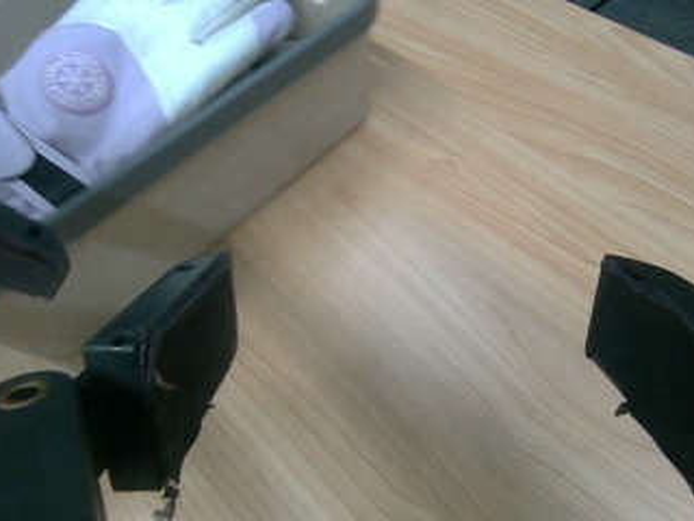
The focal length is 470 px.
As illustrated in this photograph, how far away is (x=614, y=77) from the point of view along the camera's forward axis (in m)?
0.31

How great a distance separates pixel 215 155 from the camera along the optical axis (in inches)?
8.67

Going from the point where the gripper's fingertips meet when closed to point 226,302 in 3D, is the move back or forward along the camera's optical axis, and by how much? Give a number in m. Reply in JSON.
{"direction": "back", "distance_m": 0.019}

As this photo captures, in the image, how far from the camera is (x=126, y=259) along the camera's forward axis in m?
0.22

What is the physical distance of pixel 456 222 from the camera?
266 millimetres

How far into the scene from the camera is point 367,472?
0.21m

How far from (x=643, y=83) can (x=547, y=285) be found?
174 millimetres

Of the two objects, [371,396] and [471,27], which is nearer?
[371,396]

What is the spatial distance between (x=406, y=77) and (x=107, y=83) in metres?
0.19

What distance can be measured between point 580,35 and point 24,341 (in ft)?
1.29

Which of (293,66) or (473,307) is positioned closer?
(293,66)

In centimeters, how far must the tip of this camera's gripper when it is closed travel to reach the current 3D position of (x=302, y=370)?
13.3

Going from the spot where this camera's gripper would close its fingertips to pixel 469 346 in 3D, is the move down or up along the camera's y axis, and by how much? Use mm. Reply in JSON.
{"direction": "down", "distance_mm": 34}

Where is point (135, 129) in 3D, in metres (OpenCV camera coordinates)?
(-0.102, -0.063, 0.231)

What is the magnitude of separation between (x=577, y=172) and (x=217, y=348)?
25.8cm

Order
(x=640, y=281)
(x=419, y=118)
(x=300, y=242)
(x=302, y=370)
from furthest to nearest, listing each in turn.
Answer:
(x=419, y=118) → (x=300, y=242) → (x=302, y=370) → (x=640, y=281)

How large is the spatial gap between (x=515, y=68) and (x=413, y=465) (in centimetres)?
26.8

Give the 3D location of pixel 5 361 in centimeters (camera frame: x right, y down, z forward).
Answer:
(-17.5, 5.2, 24.6)

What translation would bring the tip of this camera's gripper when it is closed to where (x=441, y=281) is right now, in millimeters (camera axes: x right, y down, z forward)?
(37, 2, 137)

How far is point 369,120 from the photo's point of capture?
0.31 metres

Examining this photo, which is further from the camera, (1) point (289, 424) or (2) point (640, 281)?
(1) point (289, 424)

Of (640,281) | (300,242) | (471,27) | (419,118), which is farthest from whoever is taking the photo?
(471,27)

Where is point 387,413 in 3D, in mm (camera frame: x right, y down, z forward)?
(19, 71, 219)

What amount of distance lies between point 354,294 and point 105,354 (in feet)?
0.62

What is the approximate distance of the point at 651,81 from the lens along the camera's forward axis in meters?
0.31

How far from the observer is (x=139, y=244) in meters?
0.22

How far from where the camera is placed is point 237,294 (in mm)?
255
